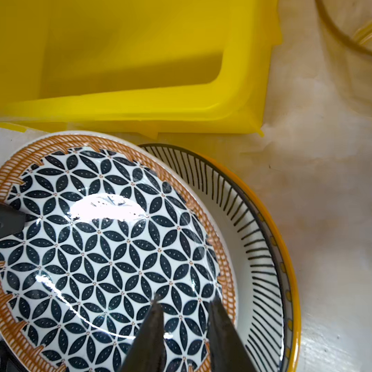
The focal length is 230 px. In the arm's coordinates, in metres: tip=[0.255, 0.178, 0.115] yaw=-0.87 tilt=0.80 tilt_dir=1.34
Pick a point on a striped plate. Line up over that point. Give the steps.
Striped plate: pixel (257, 242)
Where the gripper would land: (240, 274)
Gap right in the image ≈ 0.017 m
Gap up in the image ≈ 0.022 m
Image right, in the arm's axes = (cos(yaw), sin(yaw)) = (cos(-0.87), sin(-0.87)) = (0.645, -0.764)
Image up, in the arm's axes = (-sin(yaw), cos(yaw)) = (0.764, 0.645)
Move = gap right · image right + gap up · image up = 0.017 · (0.645, -0.764) + 0.022 · (0.764, 0.645) = (0.028, 0.001) m
Target = tip + move = (0.255, 0.178) + (0.028, 0.001) = (0.283, 0.179) m
Length of the move = √(0.028² + 0.001²) = 0.028 m
Already lined up (within 0.02 m)? 0.028 ≥ 0.02, so no
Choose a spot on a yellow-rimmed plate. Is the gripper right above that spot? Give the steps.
Yellow-rimmed plate: pixel (294, 317)
Where the gripper would land: (240, 274)
Gap right in the image ≈ 0.034 m
Gap up in the image ≈ -0.017 m
Image right, in the arm's axes = (cos(yaw), sin(yaw)) = (cos(-0.87), sin(-0.87)) = (0.645, -0.764)
Image up, in the arm's axes = (-sin(yaw), cos(yaw)) = (0.764, 0.645)
Move = gap right · image right + gap up · image up = 0.034 · (0.645, -0.764) + (-0.017) · (0.764, 0.645) = (0.009, -0.037) m
Target = tip + move = (0.255, 0.178) + (0.009, -0.037) = (0.264, 0.141) m
Length of the move = √(0.009² + (-0.037)²) = 0.038 m
Lined up (within 0.02 m)? 0.038 ≥ 0.02, so no
